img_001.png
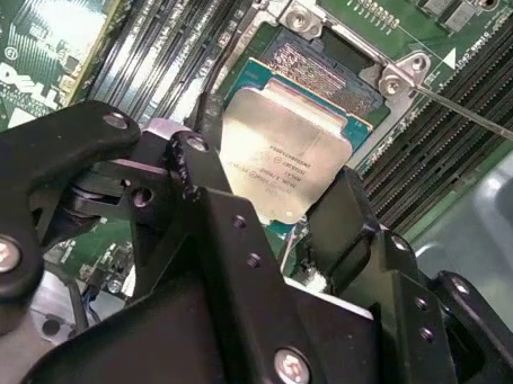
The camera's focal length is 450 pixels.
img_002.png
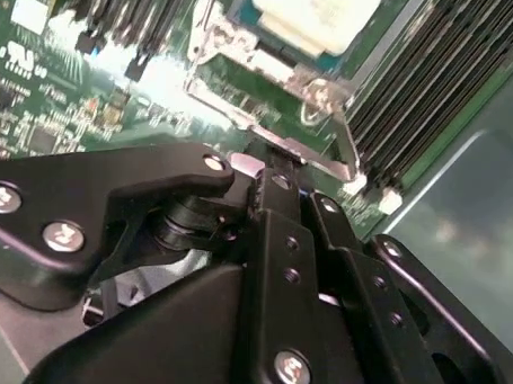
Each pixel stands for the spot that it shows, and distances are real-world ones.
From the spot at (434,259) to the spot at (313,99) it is 8.5cm.
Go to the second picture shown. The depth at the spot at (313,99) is 19.2cm.
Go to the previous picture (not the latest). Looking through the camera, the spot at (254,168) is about 14.6cm away.
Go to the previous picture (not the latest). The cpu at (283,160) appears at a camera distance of 14.5cm.
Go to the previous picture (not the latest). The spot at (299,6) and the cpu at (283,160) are 6.2cm apart.
